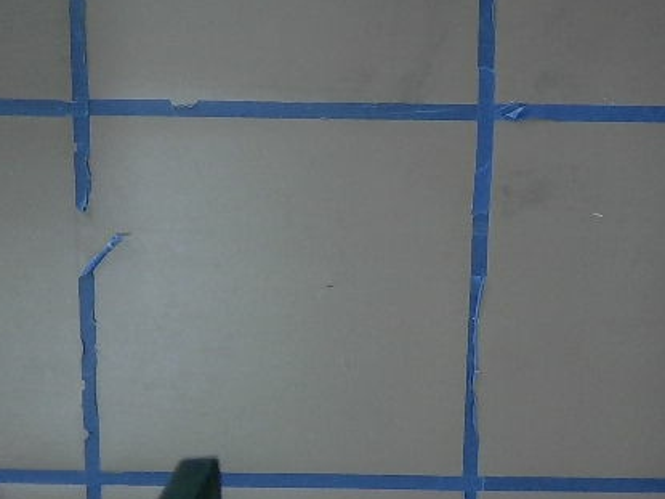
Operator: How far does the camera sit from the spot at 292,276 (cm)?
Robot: 46.5 cm
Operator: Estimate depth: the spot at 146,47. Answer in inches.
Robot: 17.4 in
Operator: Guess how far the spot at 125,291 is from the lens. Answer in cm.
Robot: 47.5 cm
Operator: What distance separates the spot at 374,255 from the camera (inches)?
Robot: 18.1 in
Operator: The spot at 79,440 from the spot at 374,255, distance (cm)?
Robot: 22.4 cm
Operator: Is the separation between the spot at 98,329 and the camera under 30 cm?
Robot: no
